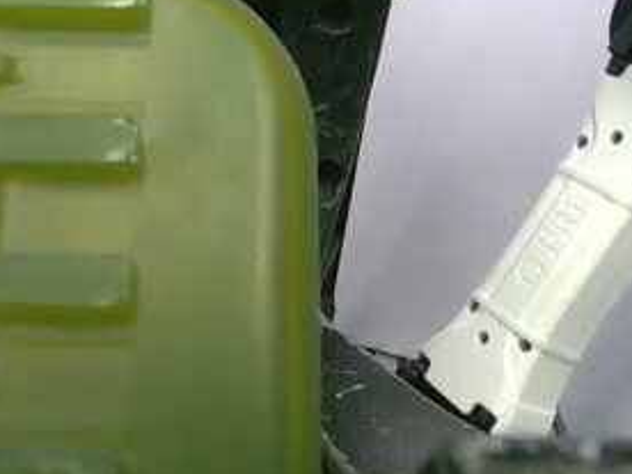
### What is the distance between the camera and pixel 269,365? Use millimeters. Leave out the unit.
62

### Could you estimate how far pixel 447,198 is from the camera? Use millimeters. Leave out the unit.
765

### How far back from the lens is pixel 346,408? Use millimeters. Leave out the unit.
84

